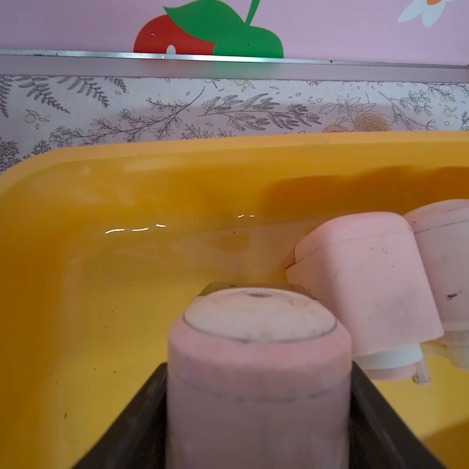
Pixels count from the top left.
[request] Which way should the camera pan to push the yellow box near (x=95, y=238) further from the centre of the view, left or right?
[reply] right
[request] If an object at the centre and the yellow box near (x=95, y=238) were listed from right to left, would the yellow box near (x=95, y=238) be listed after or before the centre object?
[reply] after
